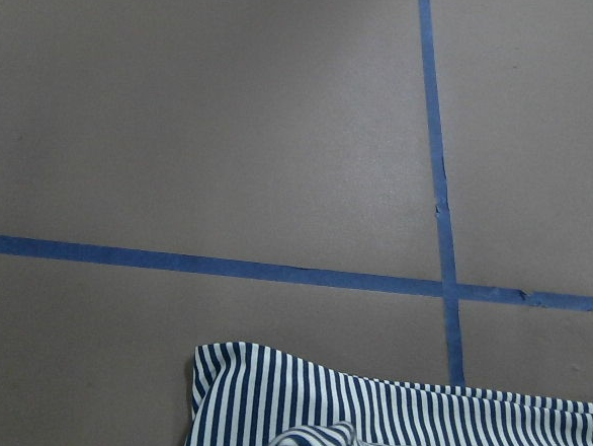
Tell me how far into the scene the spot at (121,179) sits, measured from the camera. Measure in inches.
About 11.0 inches.

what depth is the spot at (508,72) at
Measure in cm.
About 36.7 centimeters.

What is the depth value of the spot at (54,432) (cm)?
About 22.6 centimeters.

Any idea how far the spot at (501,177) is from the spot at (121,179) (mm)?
About 252 millimeters.

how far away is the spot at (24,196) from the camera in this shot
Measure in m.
About 0.265 meters.

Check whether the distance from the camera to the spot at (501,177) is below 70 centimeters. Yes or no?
Yes.

